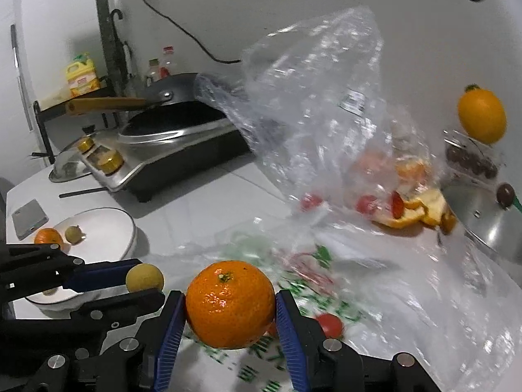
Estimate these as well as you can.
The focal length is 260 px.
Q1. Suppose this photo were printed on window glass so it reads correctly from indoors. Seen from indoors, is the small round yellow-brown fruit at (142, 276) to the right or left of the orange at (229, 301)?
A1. left

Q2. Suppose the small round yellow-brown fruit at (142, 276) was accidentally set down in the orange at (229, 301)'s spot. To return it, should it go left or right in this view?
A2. left

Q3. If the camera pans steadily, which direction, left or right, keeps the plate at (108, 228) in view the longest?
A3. left

